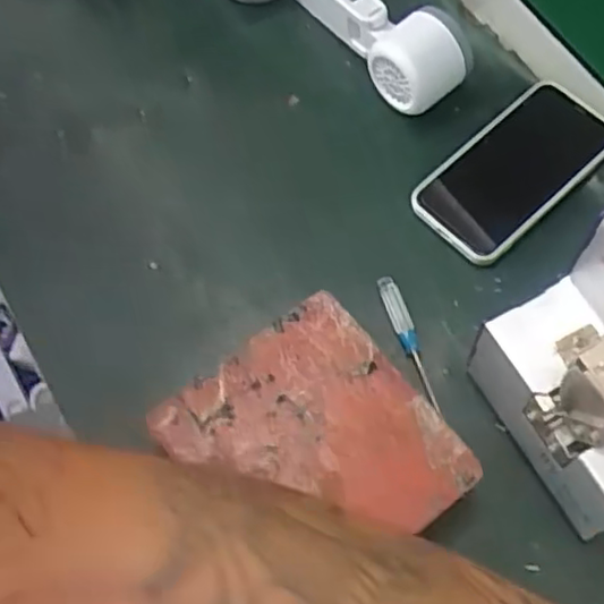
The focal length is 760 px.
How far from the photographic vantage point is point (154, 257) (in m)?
0.524

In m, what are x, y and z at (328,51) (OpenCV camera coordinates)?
(0.020, -0.188, 0.578)

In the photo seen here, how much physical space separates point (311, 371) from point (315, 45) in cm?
27.6

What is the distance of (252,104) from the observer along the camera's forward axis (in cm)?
58.4

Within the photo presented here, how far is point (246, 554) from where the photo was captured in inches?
10.89

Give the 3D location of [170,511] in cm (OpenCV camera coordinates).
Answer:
(-4.7, 7.6, 28.1)

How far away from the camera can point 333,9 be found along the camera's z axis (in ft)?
1.832

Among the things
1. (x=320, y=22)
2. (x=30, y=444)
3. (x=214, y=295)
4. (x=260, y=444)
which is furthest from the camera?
(x=320, y=22)

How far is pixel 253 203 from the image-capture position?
0.538 meters

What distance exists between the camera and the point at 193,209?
54.1cm

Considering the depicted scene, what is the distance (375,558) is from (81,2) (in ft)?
1.797

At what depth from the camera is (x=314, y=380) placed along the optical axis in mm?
438

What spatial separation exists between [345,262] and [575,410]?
189mm

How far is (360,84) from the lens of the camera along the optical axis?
22.33 inches

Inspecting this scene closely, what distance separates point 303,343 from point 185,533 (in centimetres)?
18.0

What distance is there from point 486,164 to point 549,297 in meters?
0.152

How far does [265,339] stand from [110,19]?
358mm

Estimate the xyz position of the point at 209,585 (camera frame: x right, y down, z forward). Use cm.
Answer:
(-3.3, 10.2, 27.7)

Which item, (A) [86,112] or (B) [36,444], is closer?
(B) [36,444]

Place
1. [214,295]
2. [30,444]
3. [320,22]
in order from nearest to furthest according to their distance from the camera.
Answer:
1. [30,444]
2. [214,295]
3. [320,22]

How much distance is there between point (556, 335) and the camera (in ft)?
1.288

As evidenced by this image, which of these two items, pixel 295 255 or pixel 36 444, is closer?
pixel 36 444

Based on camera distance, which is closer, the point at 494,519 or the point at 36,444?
the point at 36,444
